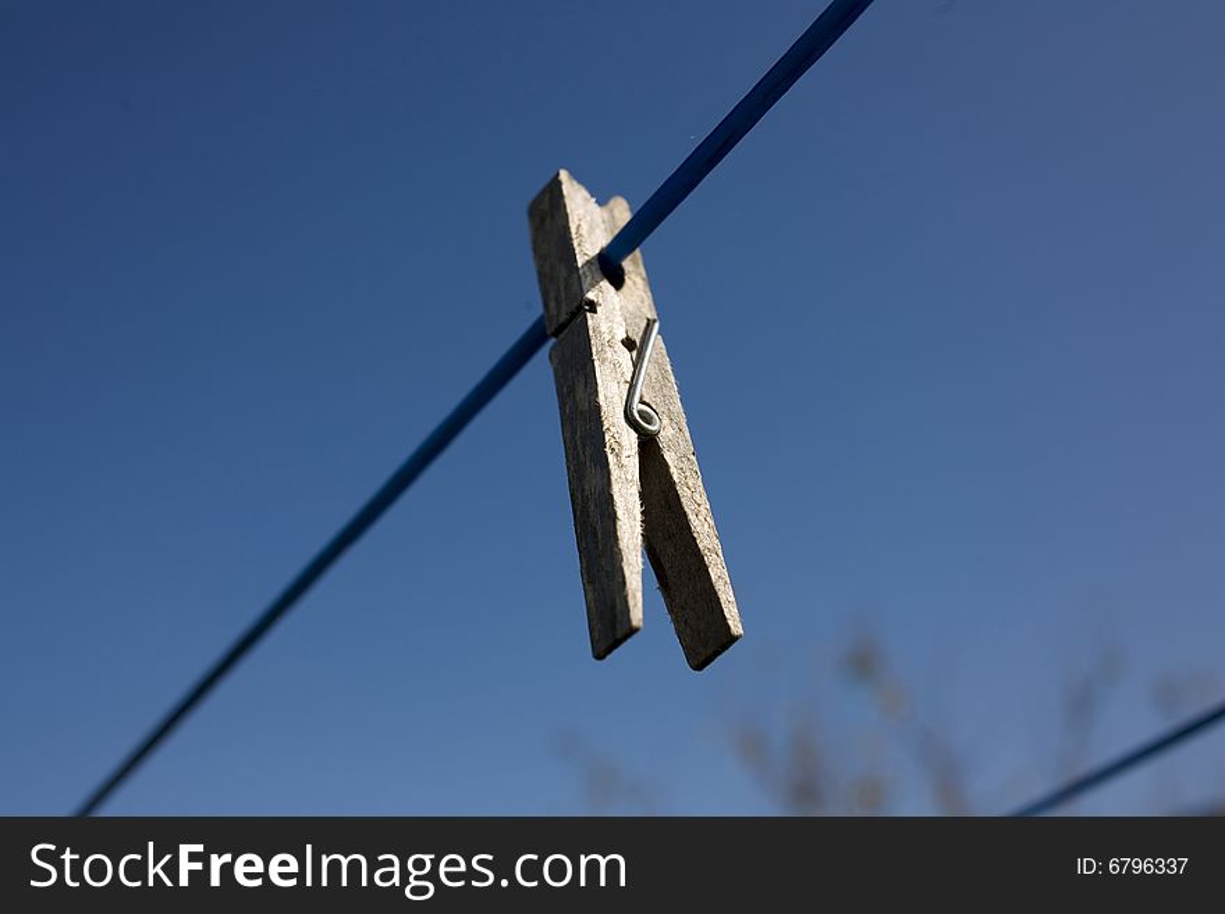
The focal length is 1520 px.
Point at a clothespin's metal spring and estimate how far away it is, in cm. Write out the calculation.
Position in the image: (634, 398)
Endpoints: (641, 434), (647, 317)
Apparent size = sqrt((647 - 641)^2 + (434 - 317)^2) = 117 px
True size: about 1.6 cm
Depth = focal length * true size / apparent size = 1520 * 1.6 / 117 = 20.8 cm
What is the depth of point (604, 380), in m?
0.209
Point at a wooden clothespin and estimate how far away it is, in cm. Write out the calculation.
Position in the image: (625, 434)
Endpoints: (563, 171), (696, 668)
Apparent size = sqrt((696 - 563)^2 + (668 - 171)^2) = 514 px
True size: about 7.0 cm
Depth = focal length * true size / apparent size = 1520 * 7.0 / 514 = 20.7 cm
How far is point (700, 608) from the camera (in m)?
0.200
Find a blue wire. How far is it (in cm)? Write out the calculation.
Position in the image: (338, 546)
Endpoints: (80, 813), (543, 320)
Apparent size = sqrt((543 - 80)^2 + (813 - 320)^2) = 676 px
True size: about 12.3 cm
Depth = focal length * true size / apparent size = 1520 * 12.3 / 676 = 27.7 cm
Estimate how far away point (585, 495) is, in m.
0.199
